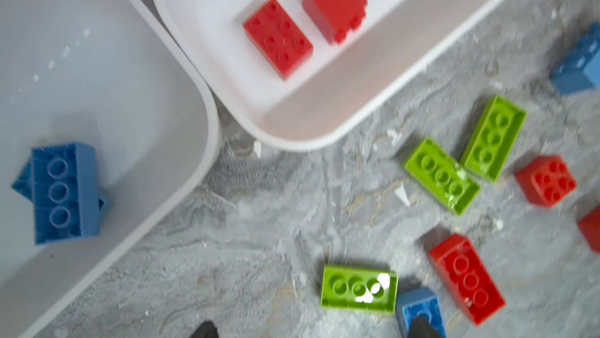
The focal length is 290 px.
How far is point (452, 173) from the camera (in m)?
0.253
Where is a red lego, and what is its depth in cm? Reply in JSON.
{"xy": [465, 276], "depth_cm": 24.4}
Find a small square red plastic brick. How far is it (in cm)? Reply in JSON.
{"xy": [278, 39], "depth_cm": 22.3}
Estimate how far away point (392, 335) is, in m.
0.262
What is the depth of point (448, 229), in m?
0.263
